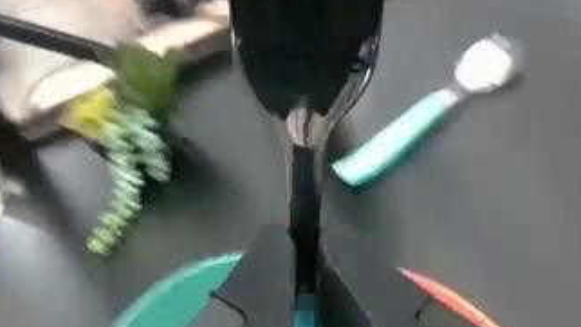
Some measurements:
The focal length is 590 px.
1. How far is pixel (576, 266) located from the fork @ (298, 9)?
0.318 m
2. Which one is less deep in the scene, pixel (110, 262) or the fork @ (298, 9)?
The fork @ (298, 9)
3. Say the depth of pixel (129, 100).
0.542 m
